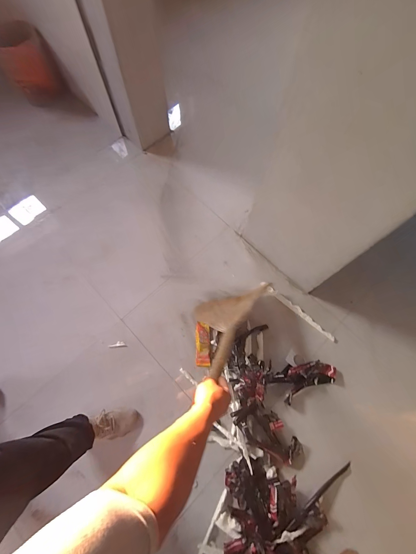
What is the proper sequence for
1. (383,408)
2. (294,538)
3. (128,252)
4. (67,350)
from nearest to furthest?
(294,538) → (67,350) → (128,252) → (383,408)

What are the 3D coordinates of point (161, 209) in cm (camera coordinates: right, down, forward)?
(-30.3, -43.4, 162.6)

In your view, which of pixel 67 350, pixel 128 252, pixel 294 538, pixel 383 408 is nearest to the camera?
pixel 294 538

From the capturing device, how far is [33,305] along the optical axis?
4.509ft

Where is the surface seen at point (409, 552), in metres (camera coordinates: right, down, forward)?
(0.844, 1.153, 1.052)

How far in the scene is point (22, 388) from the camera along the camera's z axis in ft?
3.899

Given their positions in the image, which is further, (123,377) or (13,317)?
(13,317)

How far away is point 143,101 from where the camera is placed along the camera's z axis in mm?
1828

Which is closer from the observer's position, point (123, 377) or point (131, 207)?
point (123, 377)

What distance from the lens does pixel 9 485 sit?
1.741ft

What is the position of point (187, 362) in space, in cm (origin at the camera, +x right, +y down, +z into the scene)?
(-9.7, 41.0, 121.3)

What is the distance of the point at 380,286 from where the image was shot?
7.378ft

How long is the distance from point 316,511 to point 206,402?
0.883 m

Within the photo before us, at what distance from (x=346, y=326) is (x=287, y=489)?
761mm

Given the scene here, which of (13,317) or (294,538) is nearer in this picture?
(294,538)

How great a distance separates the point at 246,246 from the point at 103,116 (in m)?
1.416

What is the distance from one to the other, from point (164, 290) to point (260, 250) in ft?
1.969

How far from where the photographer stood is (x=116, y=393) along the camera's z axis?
1.149m

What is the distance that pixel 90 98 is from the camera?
1.736 meters

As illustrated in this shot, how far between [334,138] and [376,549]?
1995 mm

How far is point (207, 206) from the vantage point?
1.592 m

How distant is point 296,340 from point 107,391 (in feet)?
3.038

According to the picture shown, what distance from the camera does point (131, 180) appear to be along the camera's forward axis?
1669 mm
